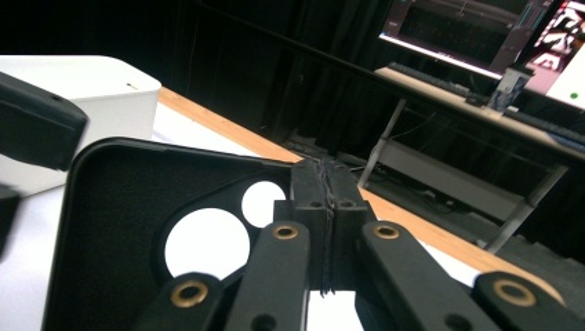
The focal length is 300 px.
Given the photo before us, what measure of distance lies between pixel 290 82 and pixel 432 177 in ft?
3.02

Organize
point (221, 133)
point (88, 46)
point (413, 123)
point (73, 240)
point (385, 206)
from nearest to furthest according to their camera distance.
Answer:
point (73, 240), point (385, 206), point (221, 133), point (88, 46), point (413, 123)

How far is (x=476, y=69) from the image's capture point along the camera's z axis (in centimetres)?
134.0

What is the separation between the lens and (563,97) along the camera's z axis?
124.5 centimetres

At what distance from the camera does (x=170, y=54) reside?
132.5 centimetres

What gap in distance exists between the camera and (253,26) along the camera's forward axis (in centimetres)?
115.1

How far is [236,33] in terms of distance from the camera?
4.546ft

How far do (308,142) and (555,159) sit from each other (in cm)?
150.5

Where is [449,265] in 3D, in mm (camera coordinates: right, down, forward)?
(194, 124, 369)

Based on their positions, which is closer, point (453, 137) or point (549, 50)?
point (549, 50)

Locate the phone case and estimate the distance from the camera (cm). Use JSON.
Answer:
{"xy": [124, 206], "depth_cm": 8.0}

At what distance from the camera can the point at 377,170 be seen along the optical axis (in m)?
2.04

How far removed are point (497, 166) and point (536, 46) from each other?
2.419 feet

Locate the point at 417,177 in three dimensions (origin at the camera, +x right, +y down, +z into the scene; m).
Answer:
(0.699, 0.067, 1.667)

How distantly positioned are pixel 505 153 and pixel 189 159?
6.684 feet

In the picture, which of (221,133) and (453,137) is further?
(453,137)

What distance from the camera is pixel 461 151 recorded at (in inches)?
70.44

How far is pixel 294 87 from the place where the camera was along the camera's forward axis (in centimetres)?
153.2
